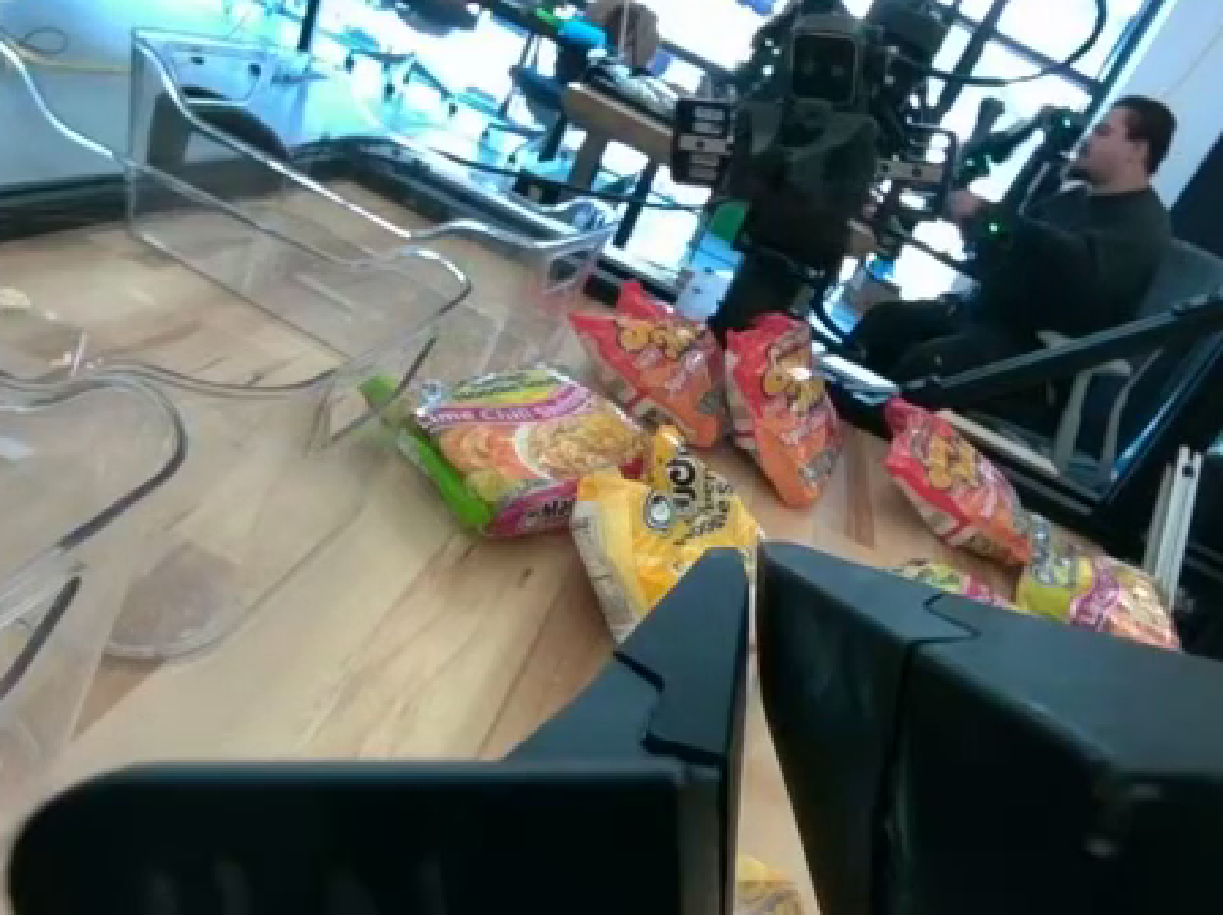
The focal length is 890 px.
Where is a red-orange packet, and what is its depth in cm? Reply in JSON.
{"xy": [774, 388], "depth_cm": 57.1}
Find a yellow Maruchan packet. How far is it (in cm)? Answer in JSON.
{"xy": [671, 516], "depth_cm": 37.1}
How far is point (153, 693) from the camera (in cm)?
25.5
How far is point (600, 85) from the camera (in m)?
2.198
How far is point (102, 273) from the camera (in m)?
0.448
